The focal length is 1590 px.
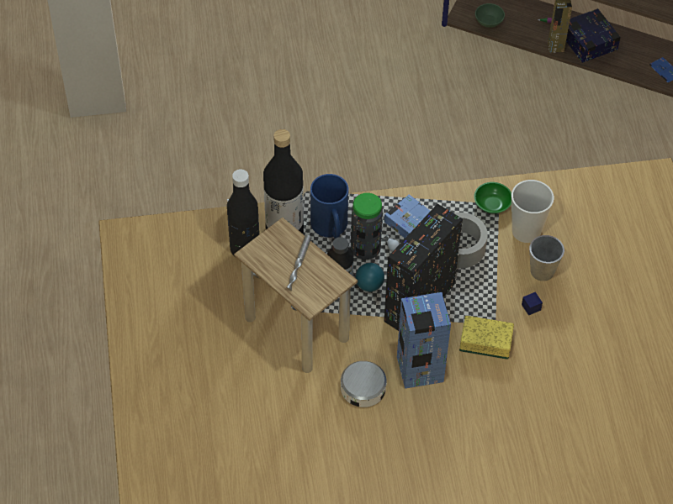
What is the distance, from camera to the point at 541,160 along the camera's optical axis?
450.2 cm

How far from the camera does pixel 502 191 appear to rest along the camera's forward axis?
10.597 ft

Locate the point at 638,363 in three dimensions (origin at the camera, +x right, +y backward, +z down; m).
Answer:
(0.573, -3.012, 0.211)

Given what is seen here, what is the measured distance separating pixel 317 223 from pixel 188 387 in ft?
1.416

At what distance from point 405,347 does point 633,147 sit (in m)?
1.851

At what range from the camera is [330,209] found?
310.1 cm

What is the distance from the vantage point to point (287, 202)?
9.990ft

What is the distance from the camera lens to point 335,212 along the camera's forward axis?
309.3 cm

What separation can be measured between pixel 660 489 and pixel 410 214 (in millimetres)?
738

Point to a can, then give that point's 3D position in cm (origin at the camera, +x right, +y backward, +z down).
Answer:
(363, 384), at (5.1, -293.9, 24.5)

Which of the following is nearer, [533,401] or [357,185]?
[533,401]

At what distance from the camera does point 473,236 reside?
3.178m

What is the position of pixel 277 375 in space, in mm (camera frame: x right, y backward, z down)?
(-112, -2989, 232)

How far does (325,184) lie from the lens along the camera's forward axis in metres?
3.151

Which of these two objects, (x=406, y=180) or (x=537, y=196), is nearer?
(x=537, y=196)

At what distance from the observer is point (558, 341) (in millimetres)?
3039

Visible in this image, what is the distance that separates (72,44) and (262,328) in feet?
5.170
